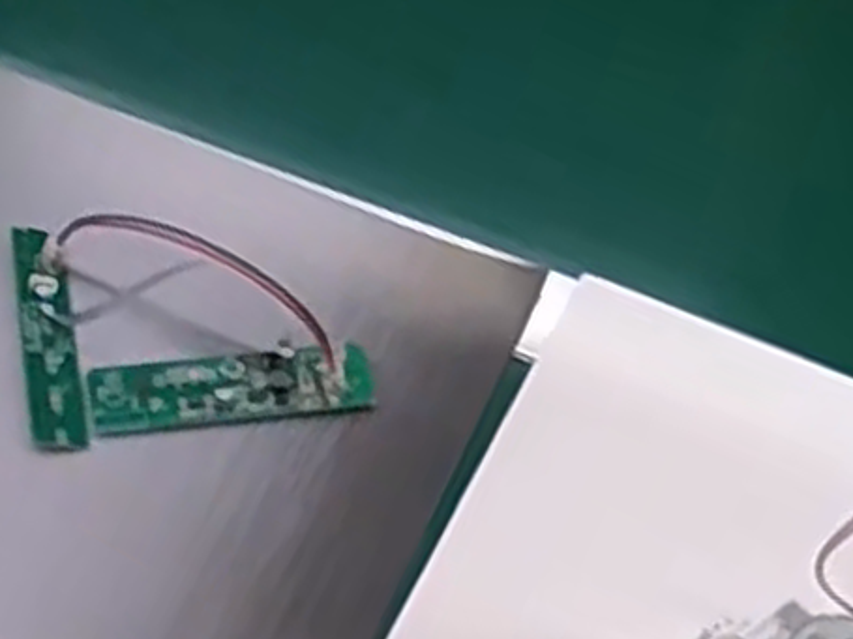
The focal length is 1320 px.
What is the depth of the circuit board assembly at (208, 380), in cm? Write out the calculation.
Opposite edges: (20, 358), (366, 358)
True size: about 10.3 cm
Size in the image = 366 - 20 = 346 px
Depth = focal length * true size / size in the image = 1320 * 10.3 / 346 = 39.3 cm
